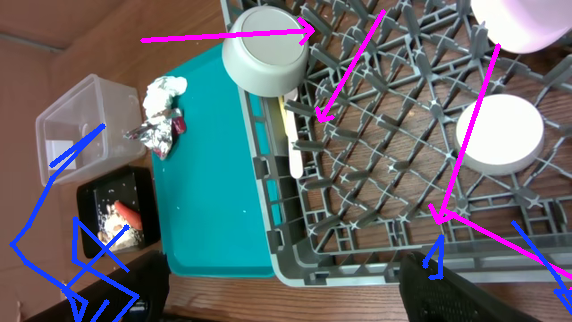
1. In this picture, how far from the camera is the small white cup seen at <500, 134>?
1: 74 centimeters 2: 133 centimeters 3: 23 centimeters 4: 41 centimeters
3
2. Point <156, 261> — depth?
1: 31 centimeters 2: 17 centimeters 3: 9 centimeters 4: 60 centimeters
3
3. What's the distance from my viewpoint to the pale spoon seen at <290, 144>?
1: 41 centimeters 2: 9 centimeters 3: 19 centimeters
1
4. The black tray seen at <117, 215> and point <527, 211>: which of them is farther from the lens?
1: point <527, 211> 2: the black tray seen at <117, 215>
2
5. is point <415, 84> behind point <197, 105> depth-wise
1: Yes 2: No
2
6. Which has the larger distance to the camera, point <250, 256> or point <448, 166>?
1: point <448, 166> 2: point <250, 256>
2
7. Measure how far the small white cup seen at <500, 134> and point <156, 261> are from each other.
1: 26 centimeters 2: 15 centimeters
1
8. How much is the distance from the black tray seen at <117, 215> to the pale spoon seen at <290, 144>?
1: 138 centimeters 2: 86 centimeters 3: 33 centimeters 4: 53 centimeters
4
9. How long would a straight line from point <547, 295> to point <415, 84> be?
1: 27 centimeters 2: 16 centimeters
1
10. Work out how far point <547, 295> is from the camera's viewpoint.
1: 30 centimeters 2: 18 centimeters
1
